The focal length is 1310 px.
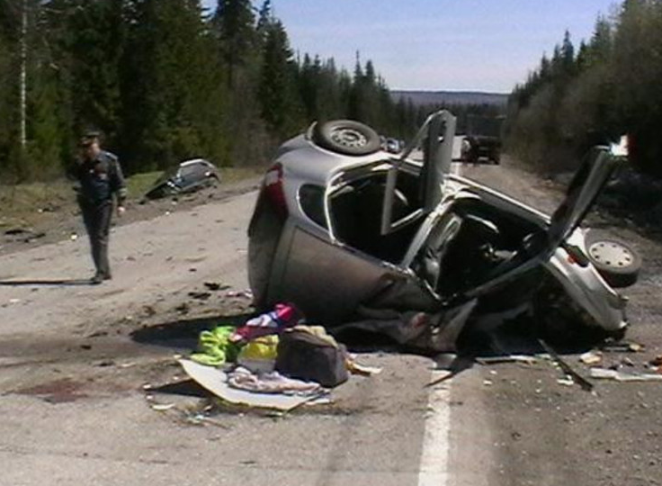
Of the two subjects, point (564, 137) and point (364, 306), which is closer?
point (364, 306)

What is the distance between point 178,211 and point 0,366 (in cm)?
1929

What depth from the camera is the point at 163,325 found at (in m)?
11.8

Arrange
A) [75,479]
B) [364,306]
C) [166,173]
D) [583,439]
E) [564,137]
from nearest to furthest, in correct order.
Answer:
[75,479], [583,439], [364,306], [166,173], [564,137]

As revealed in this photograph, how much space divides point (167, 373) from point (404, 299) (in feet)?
7.16

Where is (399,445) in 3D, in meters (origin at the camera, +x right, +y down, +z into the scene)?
(0.38, 1.13, 7.29)

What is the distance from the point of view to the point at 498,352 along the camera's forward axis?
33.9ft

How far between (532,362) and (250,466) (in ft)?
12.4

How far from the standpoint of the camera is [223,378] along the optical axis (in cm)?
870

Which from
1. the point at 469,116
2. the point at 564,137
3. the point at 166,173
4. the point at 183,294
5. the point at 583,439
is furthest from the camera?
the point at 564,137

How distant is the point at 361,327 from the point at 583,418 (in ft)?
8.67

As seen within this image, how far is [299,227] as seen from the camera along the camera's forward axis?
1054cm

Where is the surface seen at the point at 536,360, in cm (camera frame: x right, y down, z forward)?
(158, 90, 1008)

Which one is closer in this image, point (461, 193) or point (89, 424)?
point (89, 424)

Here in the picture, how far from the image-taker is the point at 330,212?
10711mm

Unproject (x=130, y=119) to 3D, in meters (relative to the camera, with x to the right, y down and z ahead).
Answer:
(-10.19, -6.30, 66.26)

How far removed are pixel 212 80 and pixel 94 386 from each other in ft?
220

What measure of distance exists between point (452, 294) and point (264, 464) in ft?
13.8

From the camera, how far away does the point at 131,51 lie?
66783 mm

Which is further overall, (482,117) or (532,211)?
(482,117)

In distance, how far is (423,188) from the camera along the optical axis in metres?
10.6

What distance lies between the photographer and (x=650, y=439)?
299 inches

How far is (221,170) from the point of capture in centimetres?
5842
